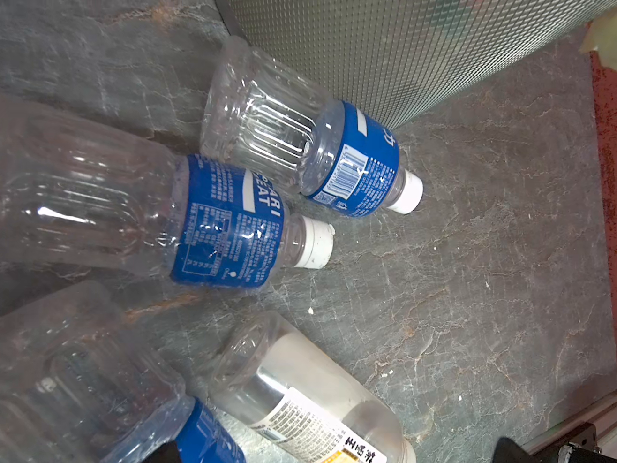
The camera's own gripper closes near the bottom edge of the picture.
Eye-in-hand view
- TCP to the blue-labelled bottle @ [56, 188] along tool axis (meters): 0.06
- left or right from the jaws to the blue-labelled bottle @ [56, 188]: left
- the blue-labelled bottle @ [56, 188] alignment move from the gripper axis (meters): left by 0.10 / up by 0.06
